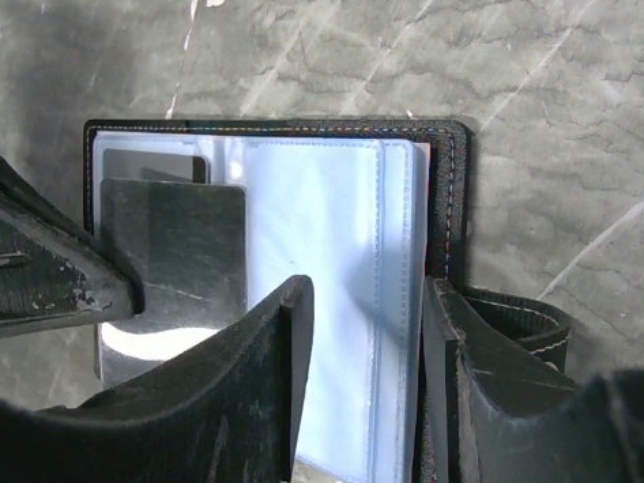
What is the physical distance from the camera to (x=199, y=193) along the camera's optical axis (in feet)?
0.643

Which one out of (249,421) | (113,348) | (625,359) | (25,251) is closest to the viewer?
(249,421)

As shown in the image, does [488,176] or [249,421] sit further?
[488,176]

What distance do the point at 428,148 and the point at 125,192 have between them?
117mm

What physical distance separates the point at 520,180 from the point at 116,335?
0.160 metres

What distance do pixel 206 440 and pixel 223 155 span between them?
0.417 feet

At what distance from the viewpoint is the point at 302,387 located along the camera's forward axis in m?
0.151

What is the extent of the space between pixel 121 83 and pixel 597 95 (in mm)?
175

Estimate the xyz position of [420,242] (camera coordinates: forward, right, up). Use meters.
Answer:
(0.148, 0.025, 0.000)

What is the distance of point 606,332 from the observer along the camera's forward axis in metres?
0.129

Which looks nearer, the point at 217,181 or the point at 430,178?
the point at 430,178

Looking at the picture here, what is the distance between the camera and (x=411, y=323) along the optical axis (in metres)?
0.151

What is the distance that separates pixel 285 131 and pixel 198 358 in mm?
97

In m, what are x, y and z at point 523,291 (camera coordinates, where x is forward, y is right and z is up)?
(0.141, 0.050, -0.012)

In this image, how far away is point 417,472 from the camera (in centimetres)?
15.8

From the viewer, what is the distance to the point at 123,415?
0.069 metres

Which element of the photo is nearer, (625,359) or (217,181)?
(625,359)

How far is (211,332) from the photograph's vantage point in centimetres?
20.0

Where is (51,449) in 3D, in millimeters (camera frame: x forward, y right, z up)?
(48, -20, -16)

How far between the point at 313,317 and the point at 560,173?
0.253ft

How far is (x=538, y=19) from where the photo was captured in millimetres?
131

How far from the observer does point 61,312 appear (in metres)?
0.206

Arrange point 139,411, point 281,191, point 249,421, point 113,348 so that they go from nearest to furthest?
point 139,411, point 249,421, point 281,191, point 113,348
